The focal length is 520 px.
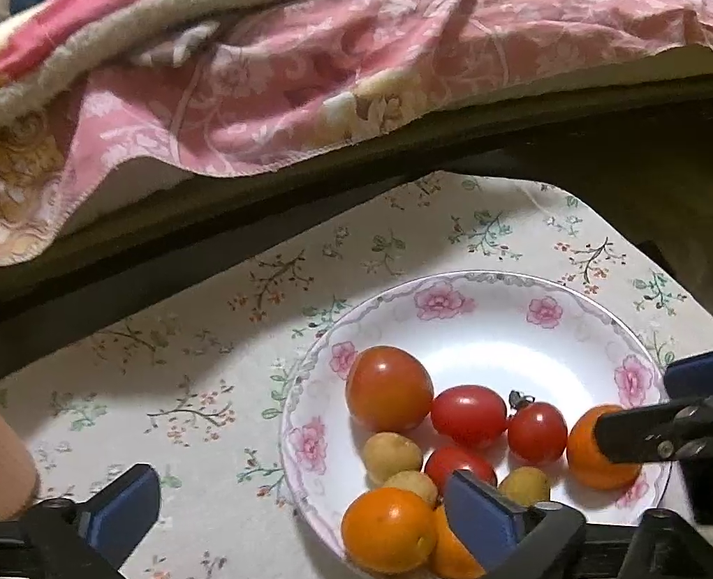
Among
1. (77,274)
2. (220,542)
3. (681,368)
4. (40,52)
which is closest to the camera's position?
(681,368)

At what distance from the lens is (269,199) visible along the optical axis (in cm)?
34.7

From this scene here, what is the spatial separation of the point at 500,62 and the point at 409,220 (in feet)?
0.447

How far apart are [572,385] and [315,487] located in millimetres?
140

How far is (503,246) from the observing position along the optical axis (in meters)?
0.357

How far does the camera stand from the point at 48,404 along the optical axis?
0.999ft

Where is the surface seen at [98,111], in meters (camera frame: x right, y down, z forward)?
(-0.144, -0.106, 0.262)

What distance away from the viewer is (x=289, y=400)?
24.2 cm

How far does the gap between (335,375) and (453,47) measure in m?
0.235

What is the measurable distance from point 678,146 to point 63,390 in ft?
2.079

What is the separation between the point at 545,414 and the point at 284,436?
0.117 metres

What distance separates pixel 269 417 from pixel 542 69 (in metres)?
0.314

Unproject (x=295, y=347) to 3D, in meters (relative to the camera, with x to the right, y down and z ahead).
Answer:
(-0.037, 0.035, 0.315)

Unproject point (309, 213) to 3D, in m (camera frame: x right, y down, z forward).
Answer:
(-0.030, -0.051, 0.343)

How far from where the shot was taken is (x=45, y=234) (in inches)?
10.77

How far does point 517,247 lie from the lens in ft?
1.157

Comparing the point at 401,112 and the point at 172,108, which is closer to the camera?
the point at 172,108

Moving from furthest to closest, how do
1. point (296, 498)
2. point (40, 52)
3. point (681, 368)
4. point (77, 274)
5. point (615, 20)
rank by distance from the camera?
point (615, 20) > point (77, 274) > point (40, 52) > point (296, 498) > point (681, 368)

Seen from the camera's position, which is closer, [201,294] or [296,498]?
[296,498]

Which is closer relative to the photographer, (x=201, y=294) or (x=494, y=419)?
(x=494, y=419)

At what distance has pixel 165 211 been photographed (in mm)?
328

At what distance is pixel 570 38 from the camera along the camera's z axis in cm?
34.9

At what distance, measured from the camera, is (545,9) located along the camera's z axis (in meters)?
0.349
